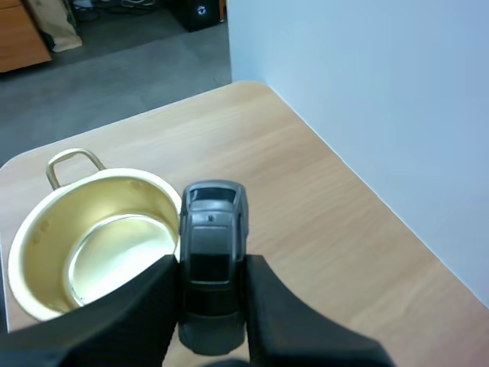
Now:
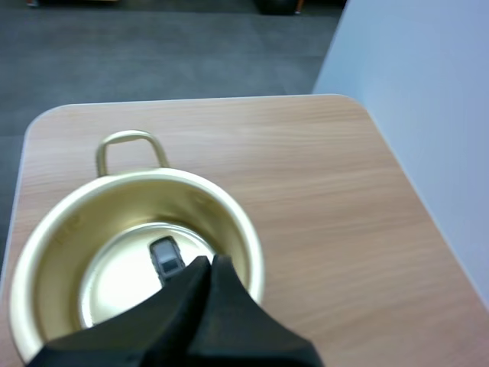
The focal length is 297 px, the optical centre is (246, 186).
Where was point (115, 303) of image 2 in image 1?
[95, 279]
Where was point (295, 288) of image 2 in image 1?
hidden
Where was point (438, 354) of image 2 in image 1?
[350, 245]
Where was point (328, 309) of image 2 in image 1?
[261, 239]
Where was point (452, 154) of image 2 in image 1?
[327, 98]
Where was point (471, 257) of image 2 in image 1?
[365, 170]
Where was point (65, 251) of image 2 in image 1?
[44, 249]
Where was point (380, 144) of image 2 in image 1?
[283, 109]
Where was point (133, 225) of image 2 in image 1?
[94, 221]
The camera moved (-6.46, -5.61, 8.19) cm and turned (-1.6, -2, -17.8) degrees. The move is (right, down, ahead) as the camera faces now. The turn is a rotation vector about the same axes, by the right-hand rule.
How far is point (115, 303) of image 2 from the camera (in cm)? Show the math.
In image 1: (95, 279)
Lens distortion: small
With the camera's turn undone = (95, 279) rotated by (1.6, 2, 17.8) degrees = (89, 221)
Shift in y = 221 - 303 = -82 px
Pixels from centre = 221 - 186 = 35 px
Depth = (focal length × move down - pixels from centre × move ahead) / shift = (297 × (-5.61) - 35 × 8.19) / (-82) = (-1666.17 - 286.65) / (-82) = -1952.82 / (-82) = 23.8 cm
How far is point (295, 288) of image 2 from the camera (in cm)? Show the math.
In image 1: hidden, so can't triangulate
Depth by eye ≈ 27.8 cm
